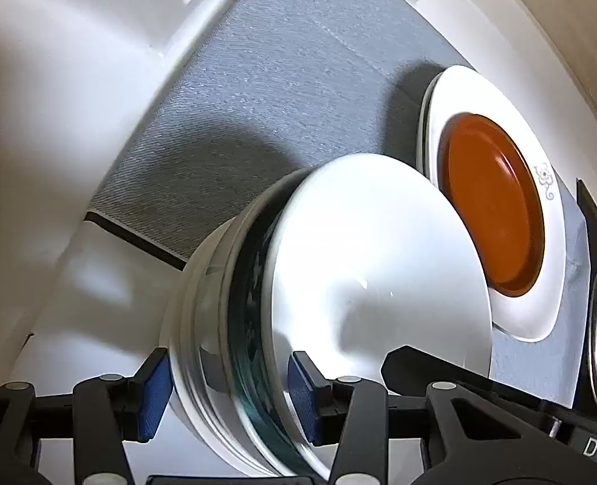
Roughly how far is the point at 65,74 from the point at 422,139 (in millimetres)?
218

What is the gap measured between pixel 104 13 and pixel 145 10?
0.028 meters

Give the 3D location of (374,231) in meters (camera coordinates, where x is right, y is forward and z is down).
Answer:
(0.030, 0.167, -0.004)

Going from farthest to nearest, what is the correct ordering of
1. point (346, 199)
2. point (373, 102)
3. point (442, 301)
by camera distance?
point (373, 102) → point (442, 301) → point (346, 199)

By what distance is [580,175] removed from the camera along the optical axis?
518 mm

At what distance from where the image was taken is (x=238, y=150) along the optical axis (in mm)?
227

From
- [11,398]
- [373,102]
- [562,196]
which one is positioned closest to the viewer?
[11,398]

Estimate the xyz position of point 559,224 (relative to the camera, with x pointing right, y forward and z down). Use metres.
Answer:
(0.256, 0.361, -0.020)

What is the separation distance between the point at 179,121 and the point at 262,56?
0.074 m

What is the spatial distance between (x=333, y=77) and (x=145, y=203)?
15.7 cm

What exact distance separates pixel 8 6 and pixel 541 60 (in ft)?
1.895

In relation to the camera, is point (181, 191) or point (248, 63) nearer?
point (181, 191)

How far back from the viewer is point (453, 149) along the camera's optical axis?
1.021ft

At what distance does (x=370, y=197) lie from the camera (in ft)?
0.510

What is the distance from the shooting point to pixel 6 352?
0.492 feet

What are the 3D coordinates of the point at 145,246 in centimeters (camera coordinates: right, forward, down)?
(-7.1, 19.3, 0.1)

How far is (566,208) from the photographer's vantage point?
0.445m

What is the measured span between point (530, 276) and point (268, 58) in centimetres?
27.5

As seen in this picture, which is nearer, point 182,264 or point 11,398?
point 11,398

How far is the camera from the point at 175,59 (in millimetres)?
218

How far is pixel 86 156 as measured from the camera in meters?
0.185

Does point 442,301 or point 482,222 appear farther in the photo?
point 482,222

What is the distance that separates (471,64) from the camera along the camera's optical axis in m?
0.390
